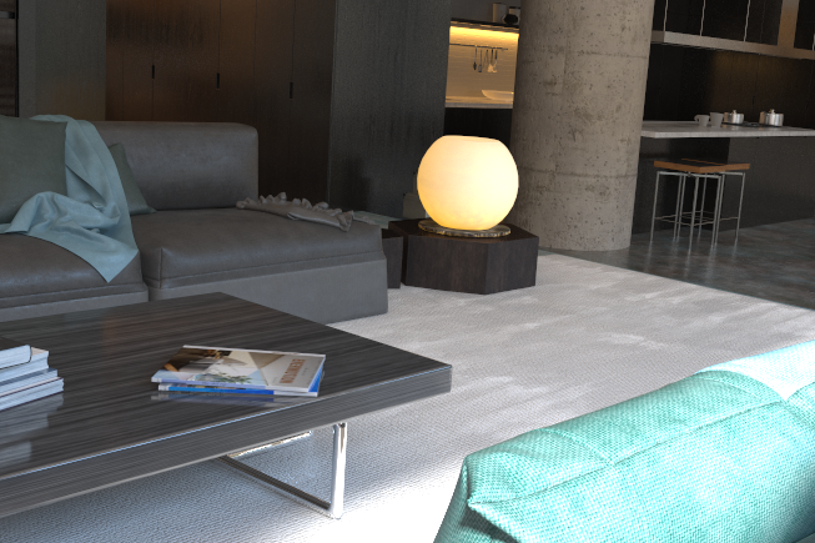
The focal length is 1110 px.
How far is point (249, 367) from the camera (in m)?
2.398
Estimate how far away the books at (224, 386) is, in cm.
240.2
